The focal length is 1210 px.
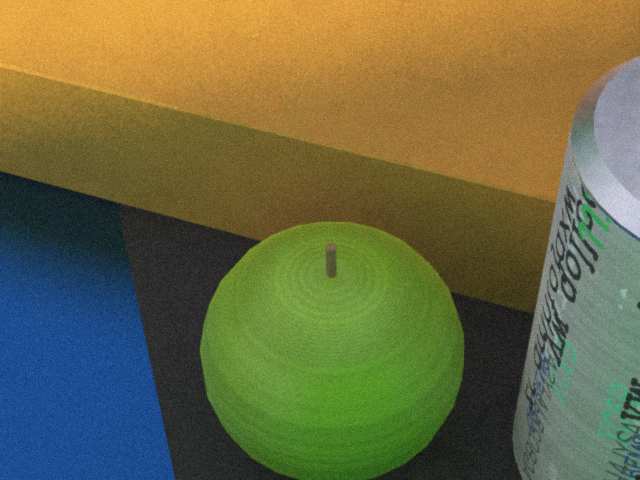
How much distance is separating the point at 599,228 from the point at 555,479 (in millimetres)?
90

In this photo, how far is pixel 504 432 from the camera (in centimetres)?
34.0

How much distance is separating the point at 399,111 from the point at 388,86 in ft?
0.04

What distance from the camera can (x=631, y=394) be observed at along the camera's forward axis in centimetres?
26.2

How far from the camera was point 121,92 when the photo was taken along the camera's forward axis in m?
0.36

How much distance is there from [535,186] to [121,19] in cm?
14.3

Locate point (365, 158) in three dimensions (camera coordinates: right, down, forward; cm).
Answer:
(1.3, -2.3, 34.2)

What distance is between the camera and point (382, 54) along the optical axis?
36.9 cm

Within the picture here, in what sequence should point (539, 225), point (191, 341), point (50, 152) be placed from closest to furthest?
point (539, 225)
point (191, 341)
point (50, 152)

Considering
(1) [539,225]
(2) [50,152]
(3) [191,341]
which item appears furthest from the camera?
(2) [50,152]

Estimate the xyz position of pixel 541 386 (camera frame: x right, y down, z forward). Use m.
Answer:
(0.054, 0.035, 0.292)

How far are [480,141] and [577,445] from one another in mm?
97

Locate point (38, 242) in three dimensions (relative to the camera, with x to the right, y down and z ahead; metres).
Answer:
(-0.091, 0.001, 0.390)

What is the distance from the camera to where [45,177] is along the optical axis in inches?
15.87

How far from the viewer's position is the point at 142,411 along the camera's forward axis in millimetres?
346

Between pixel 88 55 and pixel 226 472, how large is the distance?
0.13 metres

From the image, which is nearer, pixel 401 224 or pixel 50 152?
pixel 401 224

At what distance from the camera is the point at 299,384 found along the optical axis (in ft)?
0.94

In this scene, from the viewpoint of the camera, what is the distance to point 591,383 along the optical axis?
269 mm

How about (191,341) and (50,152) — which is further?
(50,152)

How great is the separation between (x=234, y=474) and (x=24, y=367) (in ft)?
0.24

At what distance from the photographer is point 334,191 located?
0.36m
